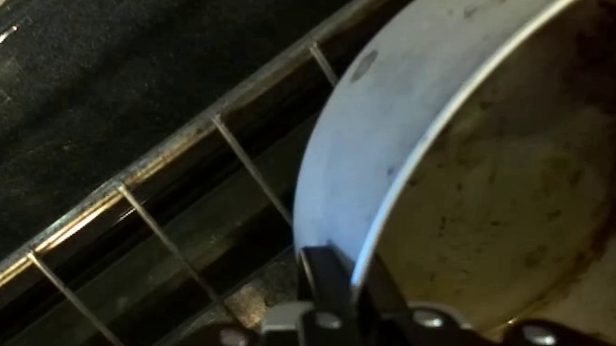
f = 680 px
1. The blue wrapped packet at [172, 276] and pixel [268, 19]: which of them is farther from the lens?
Not visible.
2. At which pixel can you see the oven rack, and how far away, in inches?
[123, 185], 8.4 inches
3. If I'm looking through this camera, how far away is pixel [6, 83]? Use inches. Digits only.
13.0
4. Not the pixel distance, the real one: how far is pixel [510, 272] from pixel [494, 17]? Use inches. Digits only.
5.0
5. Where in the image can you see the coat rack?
Coat rack not visible.
